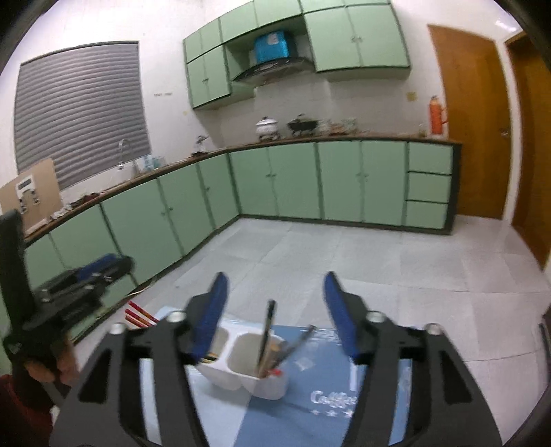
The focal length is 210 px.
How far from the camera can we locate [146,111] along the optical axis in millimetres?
1633

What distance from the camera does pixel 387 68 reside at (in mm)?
1121

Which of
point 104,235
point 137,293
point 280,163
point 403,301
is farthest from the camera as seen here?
point 280,163

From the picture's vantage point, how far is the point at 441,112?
107.6 cm

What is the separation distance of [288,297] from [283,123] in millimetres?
1849

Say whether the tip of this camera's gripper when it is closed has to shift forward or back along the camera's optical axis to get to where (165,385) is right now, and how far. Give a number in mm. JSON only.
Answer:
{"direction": "back", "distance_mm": 85}

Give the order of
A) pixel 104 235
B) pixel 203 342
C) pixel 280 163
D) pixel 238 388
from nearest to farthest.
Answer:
1. pixel 203 342
2. pixel 238 388
3. pixel 104 235
4. pixel 280 163

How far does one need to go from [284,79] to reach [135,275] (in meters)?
2.357

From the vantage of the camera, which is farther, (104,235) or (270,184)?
(270,184)

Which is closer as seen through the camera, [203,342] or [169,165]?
[203,342]

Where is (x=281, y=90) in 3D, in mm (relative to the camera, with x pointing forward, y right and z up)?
(1988, 61, 1484)

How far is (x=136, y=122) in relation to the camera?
61.82 inches

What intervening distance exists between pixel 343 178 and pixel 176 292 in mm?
1528

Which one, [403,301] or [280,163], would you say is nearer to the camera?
[403,301]

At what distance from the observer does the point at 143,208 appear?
1302 millimetres

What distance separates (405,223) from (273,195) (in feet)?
4.064

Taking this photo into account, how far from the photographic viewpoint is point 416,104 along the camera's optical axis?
1.416 m

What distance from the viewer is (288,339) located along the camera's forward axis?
37.5 cm

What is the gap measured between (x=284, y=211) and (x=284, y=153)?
22.28 inches

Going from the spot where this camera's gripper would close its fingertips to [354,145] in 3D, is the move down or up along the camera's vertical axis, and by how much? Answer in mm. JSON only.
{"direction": "up", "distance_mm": 643}

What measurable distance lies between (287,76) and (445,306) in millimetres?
2442

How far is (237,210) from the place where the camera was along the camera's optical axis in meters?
2.288

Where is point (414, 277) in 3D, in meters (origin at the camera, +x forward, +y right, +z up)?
(1.080, 0.857, -0.326)

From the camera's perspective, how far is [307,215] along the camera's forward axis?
194.9 centimetres

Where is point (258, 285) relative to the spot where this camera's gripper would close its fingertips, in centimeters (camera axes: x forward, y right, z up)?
(116.5, -11.2, -34.5)

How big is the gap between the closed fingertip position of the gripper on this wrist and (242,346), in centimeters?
19.7

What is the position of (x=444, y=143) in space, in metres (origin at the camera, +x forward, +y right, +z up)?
(1.080, 1.211, 0.591)
